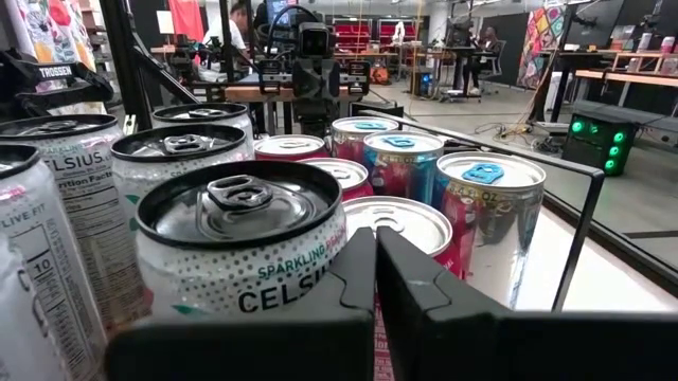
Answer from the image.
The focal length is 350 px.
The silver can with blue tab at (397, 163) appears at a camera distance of 0.207 meters.
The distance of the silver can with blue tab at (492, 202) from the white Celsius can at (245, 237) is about 0.114 meters.
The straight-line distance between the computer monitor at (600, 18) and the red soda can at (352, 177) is 4.592 meters.
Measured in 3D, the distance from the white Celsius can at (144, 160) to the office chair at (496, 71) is 5.876 meters.
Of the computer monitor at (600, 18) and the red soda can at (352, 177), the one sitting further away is the computer monitor.
